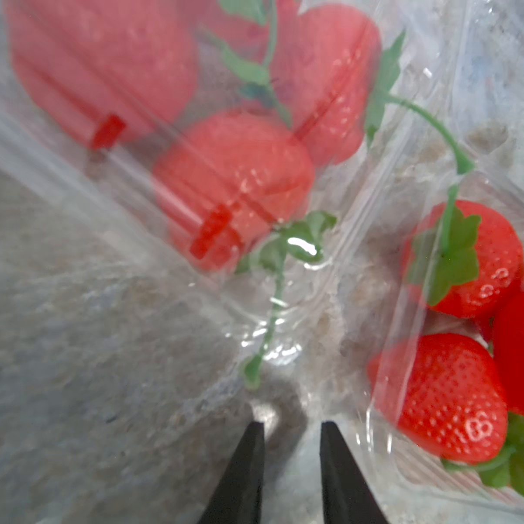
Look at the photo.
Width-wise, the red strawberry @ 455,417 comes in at 4 centimeters.
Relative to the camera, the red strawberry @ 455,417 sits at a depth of 9 centimeters.
